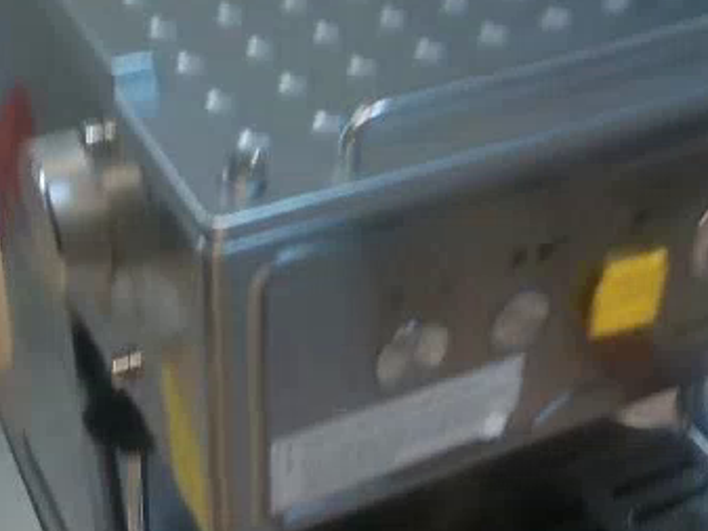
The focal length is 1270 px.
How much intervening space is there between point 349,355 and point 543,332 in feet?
0.181

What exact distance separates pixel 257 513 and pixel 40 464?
27.1 cm

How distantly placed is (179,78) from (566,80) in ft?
0.287

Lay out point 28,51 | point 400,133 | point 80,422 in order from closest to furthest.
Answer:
point 400,133
point 28,51
point 80,422

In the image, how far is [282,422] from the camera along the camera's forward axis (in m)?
0.287

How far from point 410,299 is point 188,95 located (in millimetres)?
67

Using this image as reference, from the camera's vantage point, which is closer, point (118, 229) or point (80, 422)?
point (118, 229)

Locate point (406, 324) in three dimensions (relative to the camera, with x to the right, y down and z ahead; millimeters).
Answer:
(12, 13, 288)

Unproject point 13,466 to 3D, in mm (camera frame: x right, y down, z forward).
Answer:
(-149, 89, 551)

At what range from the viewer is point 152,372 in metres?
0.325

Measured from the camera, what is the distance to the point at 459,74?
29.3 centimetres

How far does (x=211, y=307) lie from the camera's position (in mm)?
264

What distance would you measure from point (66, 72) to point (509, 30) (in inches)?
4.35

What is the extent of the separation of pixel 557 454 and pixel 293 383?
302 mm

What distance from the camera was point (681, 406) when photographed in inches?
22.84

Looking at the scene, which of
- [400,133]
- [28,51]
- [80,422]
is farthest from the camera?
[80,422]

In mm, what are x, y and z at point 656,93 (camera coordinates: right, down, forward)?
(68, -39, 294)

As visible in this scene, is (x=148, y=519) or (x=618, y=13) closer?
(x=618, y=13)

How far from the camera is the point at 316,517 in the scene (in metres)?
0.312

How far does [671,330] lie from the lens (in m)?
0.339

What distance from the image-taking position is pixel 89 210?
1.037 ft

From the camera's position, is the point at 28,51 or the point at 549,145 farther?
the point at 28,51

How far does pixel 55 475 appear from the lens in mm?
514
